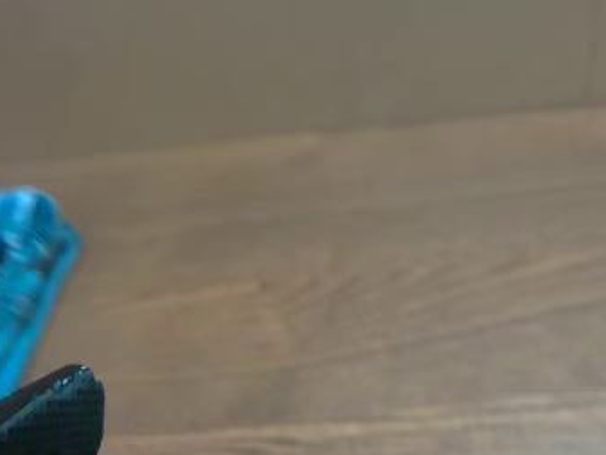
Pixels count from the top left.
Prompt: Give the depth of the point at column 259, row 277 relative to the camera. Tell me briefly.
Response: 0.422 m from the camera.

Prompt: Is it the case that the point at column 587, row 245 lies farther from the camera than the point at column 276, row 186? True or false?
Response: False

Prompt: Guess how far the point at column 71, row 98 is from the lens. Answer in a sentence.
Response: The depth is 0.628 m.

Prompt: Find the distance between the point at column 196, row 283 and the camera. Tell me briefly.
Response: Depth: 0.428 m.

Prompt: What depth does the camera see the point at column 578, row 315 at? Tell me briefly.
Response: Close to 0.336 m.

Prompt: How far into the scene is the point at column 569, row 60, counting from the camera? Tell me briefly.
Response: Roughly 0.560 m.

